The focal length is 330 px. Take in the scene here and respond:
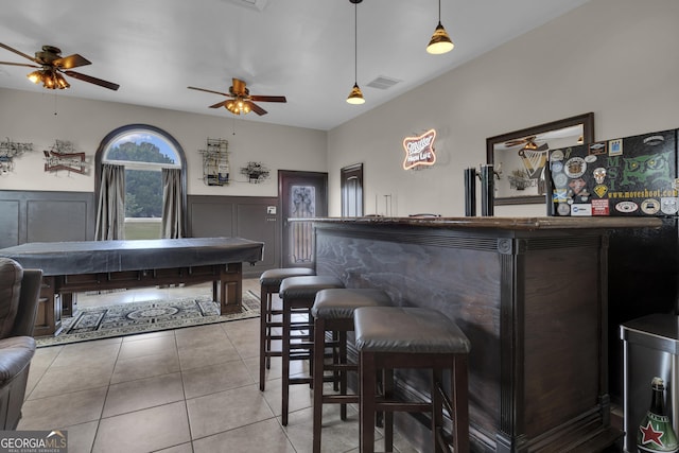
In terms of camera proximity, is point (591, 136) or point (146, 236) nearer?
point (591, 136)

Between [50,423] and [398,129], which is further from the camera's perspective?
[398,129]

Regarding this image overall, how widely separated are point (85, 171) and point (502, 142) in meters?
6.39

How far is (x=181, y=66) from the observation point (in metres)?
4.32

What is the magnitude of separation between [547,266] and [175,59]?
15.3ft

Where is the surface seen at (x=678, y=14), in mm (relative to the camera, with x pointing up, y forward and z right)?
(1595, 2457, 2548)

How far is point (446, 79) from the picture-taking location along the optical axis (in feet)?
14.6

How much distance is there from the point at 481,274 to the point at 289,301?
1.17 metres

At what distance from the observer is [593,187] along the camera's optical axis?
183 centimetres

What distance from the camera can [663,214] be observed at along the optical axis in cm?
160

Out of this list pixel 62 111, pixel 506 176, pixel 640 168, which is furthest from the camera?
pixel 62 111

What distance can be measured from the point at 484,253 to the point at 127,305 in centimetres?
484

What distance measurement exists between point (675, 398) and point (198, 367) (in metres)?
2.90

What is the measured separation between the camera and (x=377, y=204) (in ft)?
19.5

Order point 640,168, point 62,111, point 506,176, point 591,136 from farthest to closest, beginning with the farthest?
point 62,111 > point 506,176 > point 591,136 > point 640,168

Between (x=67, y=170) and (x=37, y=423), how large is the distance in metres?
4.90

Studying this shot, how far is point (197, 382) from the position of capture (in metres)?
2.42

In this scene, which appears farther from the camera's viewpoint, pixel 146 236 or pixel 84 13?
pixel 146 236

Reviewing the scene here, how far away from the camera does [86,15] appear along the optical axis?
3.24 metres

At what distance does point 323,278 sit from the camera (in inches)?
89.3

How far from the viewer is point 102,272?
11.1ft

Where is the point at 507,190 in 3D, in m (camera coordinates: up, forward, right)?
(0.41, 3.75, 1.93)

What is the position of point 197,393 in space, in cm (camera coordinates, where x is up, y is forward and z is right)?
(-116, 227, -99)
